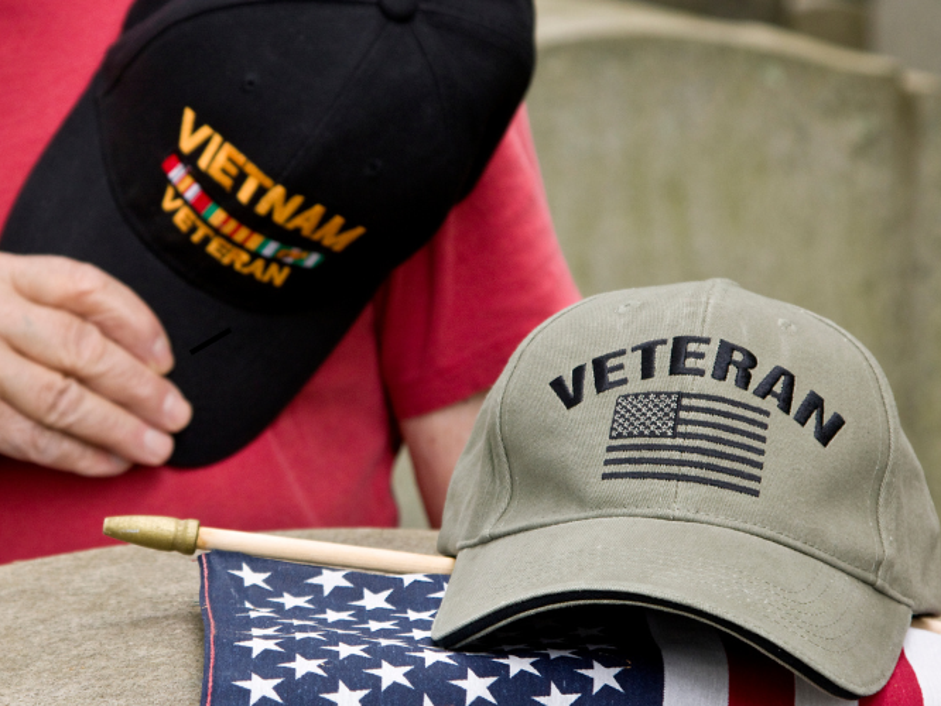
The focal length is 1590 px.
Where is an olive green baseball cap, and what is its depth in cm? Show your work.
Position in the image: (695, 483)
Edge pixels: (471, 441), (937, 525)
Apparent size = √((937 − 471)² + (525 − 441)²) = 474 px
Real size ≈ 18.6 cm
Distance = focal length × real size ÷ apparent size = 1590 × 18.6 ÷ 474 = 62.4 cm
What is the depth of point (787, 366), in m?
0.637
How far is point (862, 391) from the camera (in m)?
0.641
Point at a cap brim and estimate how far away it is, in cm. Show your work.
Position in the image: (683, 585)
Edge pixels: (458, 559), (907, 623)
Apparent size = √((907 − 458)² + (623 − 559)²) = 454 px
Real size ≈ 16.9 cm
Distance = focal length × real size ÷ apparent size = 1590 × 16.9 ÷ 454 = 59.2 cm
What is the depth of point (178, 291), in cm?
83.3
